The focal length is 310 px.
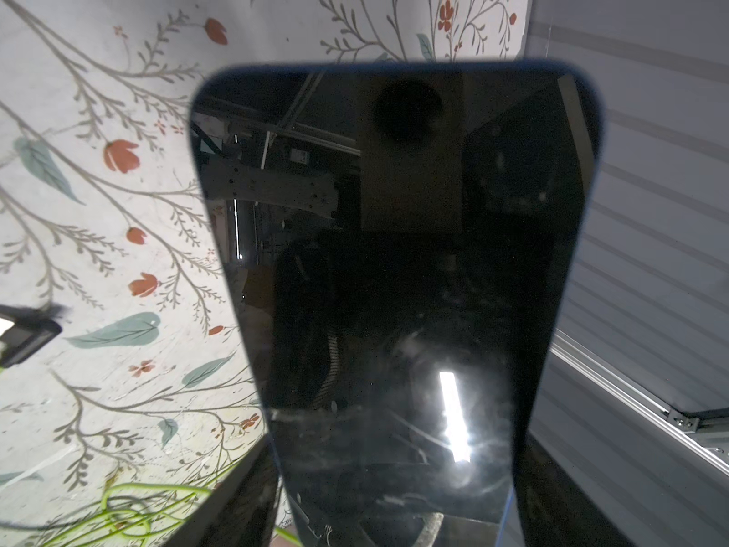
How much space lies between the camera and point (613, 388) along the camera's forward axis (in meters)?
0.569

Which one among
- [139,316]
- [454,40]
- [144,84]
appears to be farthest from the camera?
[454,40]

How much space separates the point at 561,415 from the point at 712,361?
0.268 meters

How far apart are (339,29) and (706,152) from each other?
1.110 feet

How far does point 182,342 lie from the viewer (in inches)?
7.10

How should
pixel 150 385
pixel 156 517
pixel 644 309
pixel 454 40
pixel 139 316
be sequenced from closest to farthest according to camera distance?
pixel 139 316 < pixel 150 385 < pixel 454 40 < pixel 156 517 < pixel 644 309

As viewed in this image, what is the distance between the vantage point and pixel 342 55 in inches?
6.11

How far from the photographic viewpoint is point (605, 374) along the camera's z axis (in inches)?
22.80

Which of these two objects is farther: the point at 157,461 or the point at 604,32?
the point at 604,32

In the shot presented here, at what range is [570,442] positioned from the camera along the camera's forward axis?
22.17 inches

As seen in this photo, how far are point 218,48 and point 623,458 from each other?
78.7 centimetres

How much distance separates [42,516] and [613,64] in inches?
19.89

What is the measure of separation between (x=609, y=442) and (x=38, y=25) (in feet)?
2.651

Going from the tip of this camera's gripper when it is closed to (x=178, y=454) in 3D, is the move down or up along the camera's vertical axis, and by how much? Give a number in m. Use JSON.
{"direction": "down", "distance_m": 0.068}

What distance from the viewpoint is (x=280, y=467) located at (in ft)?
0.290

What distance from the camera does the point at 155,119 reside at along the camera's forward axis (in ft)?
0.394

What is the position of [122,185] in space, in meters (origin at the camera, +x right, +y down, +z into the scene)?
(-0.090, -0.031, 0.124)

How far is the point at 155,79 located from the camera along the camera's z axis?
11.4 centimetres

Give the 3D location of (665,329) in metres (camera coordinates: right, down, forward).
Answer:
(0.446, 0.078, 0.413)

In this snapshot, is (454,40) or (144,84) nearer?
(144,84)

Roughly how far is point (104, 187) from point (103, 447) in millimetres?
140

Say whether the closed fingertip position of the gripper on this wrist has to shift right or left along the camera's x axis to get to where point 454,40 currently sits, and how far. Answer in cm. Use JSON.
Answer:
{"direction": "right", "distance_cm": 5.3}

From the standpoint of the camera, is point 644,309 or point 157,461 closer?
point 157,461

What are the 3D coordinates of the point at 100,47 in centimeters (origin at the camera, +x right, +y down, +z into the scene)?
(-8.0, -6.5, 10.2)

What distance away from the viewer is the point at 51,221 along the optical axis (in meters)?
0.116

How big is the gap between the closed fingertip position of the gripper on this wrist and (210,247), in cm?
12.5

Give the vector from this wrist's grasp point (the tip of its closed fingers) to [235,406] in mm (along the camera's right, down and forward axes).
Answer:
(-106, 45, 151)
